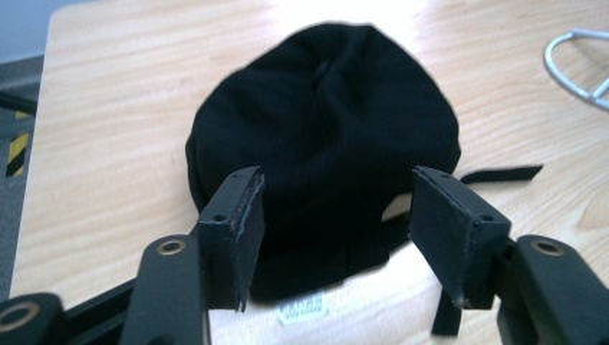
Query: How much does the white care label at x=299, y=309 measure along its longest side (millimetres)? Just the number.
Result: 30
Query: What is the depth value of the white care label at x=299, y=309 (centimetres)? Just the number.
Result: 18.0
